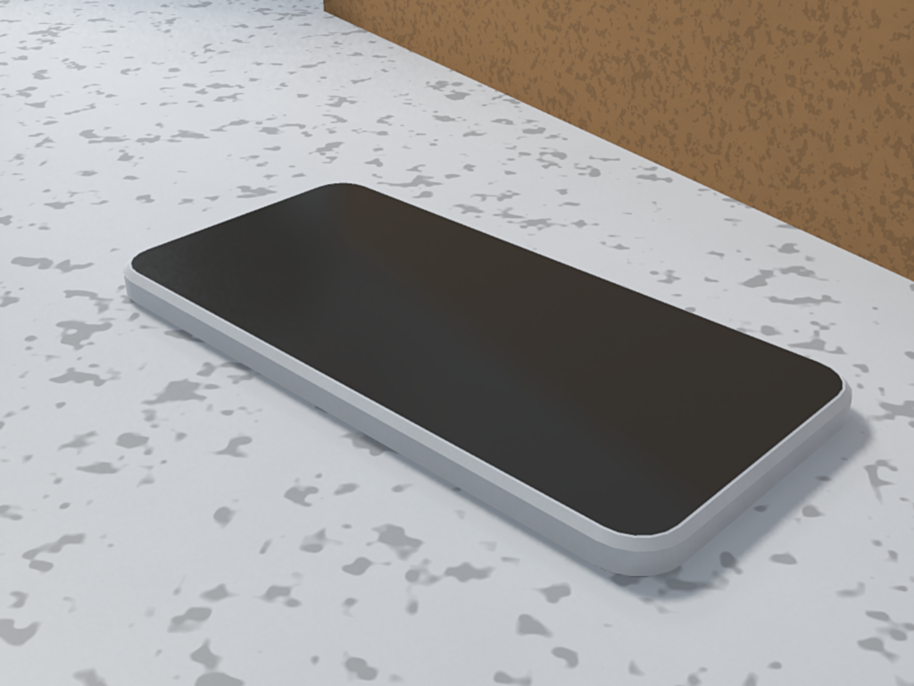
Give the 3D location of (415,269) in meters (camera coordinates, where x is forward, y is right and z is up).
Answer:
(0.263, -0.009, 0.017)

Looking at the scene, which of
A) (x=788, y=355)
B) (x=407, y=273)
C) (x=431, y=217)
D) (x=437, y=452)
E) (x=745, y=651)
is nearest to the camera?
(x=745, y=651)

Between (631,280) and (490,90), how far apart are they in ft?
0.483

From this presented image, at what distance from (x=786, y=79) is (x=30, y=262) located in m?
0.192

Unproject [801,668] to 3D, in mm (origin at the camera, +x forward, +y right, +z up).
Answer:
(169, 50, -47)

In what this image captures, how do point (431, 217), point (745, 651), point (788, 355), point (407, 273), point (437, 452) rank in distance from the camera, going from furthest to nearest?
point (431, 217), point (407, 273), point (788, 355), point (437, 452), point (745, 651)

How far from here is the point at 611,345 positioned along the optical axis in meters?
0.234

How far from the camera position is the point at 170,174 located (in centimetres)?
33.5

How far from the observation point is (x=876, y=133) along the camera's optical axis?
273mm

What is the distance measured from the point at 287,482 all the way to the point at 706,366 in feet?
0.273

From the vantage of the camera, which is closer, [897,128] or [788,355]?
[788,355]

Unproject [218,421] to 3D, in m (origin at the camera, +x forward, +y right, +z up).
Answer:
(0.225, -0.046, -0.015)

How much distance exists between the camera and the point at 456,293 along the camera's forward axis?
253 mm

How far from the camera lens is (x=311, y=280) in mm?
259

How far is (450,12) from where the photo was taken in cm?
41.3

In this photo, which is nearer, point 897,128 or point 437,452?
point 437,452

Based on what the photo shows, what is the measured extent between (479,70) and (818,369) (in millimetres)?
217

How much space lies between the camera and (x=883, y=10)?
0.862ft

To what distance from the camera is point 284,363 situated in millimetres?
230

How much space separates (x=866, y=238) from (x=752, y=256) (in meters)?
0.027

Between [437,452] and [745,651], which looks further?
[437,452]

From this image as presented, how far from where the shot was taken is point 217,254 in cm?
27.0

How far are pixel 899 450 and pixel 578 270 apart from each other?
80 mm
